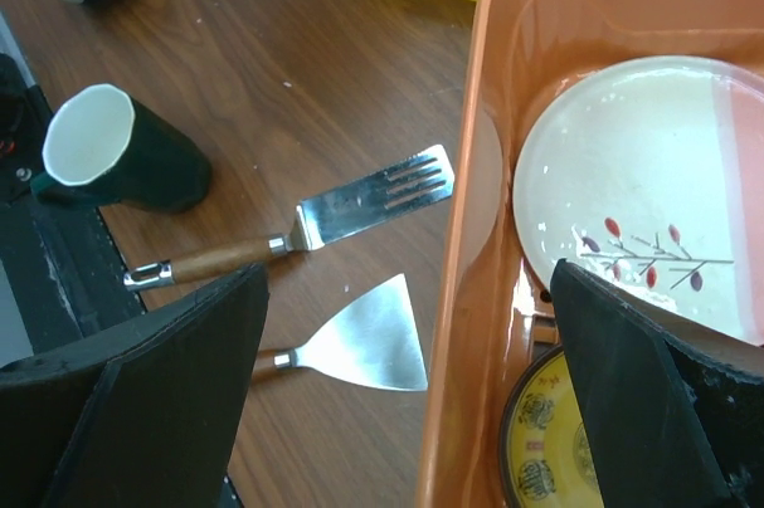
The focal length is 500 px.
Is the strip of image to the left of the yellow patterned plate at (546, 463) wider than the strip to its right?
yes
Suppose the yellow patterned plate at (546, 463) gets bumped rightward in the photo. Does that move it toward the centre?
no
